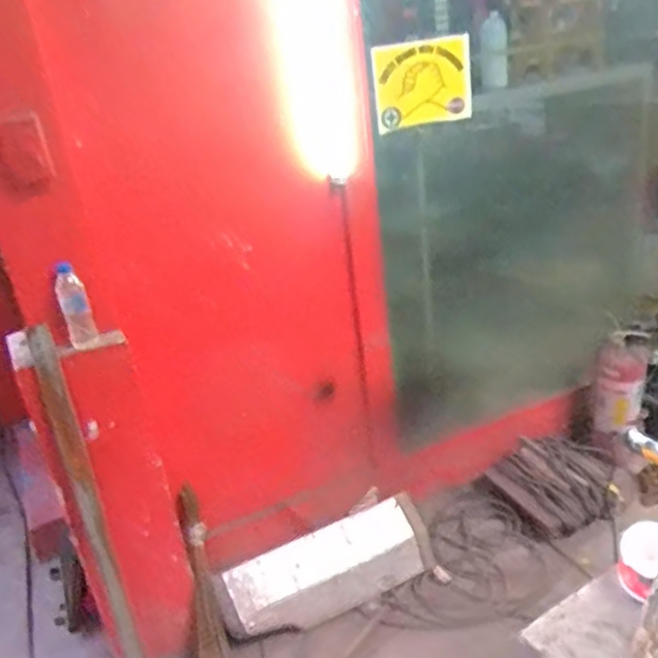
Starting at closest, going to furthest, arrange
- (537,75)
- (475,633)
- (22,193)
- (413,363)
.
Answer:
(22,193), (475,633), (413,363), (537,75)

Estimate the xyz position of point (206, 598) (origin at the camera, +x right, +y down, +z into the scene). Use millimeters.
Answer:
(-321, 709, 1697)

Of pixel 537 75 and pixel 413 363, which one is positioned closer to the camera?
pixel 413 363

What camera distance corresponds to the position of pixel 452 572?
1.826 m

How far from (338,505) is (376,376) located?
396mm

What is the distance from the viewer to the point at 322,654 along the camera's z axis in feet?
5.481

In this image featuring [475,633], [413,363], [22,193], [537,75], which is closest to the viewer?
[22,193]

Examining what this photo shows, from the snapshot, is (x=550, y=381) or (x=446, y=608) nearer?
(x=446, y=608)

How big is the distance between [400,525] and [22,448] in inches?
57.94

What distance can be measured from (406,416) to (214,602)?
0.760 metres

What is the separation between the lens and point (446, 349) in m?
2.061

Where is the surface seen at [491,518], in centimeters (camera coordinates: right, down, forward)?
(50.1, 58.5, 199.2)

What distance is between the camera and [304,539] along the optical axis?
5.935ft

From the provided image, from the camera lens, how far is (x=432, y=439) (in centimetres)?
201.6

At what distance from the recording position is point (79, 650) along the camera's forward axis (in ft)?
5.914

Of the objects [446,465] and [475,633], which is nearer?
[475,633]

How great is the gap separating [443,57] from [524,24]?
2.405 ft

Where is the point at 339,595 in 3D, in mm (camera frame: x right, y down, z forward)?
(30, 727, 1761)

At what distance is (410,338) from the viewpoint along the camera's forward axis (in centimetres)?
201.9

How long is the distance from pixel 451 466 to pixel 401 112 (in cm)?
106.1

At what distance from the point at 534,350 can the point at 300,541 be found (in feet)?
3.158

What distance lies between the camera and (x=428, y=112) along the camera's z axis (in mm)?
1738

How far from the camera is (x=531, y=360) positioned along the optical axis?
2117 mm
